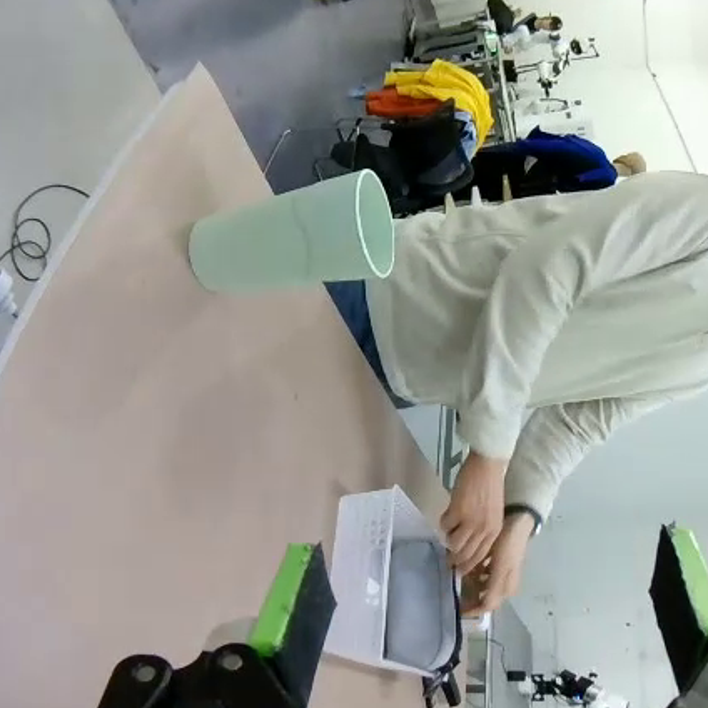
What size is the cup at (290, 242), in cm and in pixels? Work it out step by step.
Actual span ≈ 17.4 cm
Edges: (191, 264), (392, 220)
Apparent span = √((392 − 191)² + (264 − 220)²) = 206 px
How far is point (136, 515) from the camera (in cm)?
37.9
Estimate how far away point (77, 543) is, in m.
0.322
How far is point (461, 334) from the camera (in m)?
0.915
